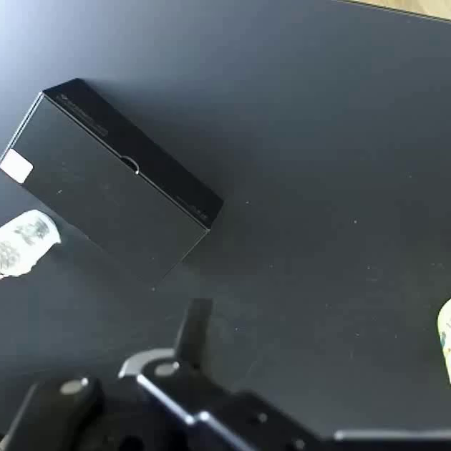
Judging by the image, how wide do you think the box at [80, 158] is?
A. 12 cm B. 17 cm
A
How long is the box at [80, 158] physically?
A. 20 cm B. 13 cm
A
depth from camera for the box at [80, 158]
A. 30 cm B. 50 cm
B
